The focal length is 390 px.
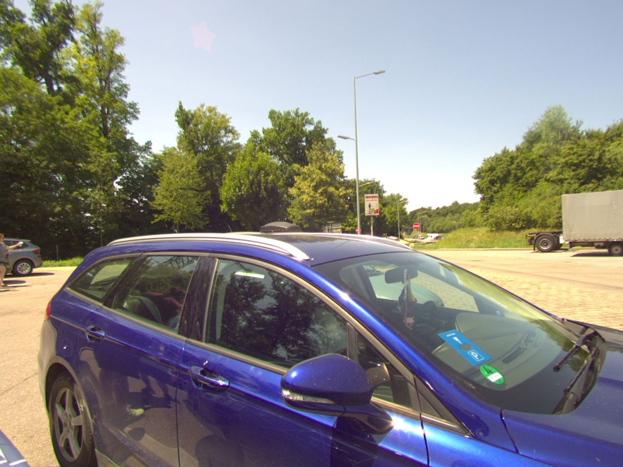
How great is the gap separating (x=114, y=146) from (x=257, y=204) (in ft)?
45.8

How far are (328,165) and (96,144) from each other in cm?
1954

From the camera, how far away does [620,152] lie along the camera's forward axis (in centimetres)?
3663

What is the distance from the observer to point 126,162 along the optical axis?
116ft

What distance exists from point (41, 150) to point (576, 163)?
4408 cm

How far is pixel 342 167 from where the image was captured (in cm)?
2423

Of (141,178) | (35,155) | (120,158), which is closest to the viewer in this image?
(35,155)

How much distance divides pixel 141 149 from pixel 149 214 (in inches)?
313

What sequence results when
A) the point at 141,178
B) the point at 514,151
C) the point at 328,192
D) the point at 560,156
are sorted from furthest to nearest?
the point at 514,151 > the point at 560,156 > the point at 141,178 > the point at 328,192

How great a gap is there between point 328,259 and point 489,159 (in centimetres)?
5458

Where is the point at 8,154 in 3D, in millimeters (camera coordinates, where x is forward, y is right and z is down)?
(22465, -17787, -4503)

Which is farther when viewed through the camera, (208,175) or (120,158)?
(208,175)

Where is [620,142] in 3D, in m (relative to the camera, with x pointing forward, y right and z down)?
(40.36, 30.73, -8.82)

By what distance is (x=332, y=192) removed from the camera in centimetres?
2359

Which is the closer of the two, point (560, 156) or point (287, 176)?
point (560, 156)

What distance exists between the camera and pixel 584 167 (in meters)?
37.9

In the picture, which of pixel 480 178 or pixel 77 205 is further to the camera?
pixel 480 178

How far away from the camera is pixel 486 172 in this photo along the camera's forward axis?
48.4 m

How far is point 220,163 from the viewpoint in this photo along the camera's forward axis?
52779 mm

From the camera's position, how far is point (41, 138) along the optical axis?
82.5 ft

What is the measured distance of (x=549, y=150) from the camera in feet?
146

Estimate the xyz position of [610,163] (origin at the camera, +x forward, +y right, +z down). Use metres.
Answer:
(35.07, 25.93, -5.88)

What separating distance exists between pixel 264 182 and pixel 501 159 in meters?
30.4
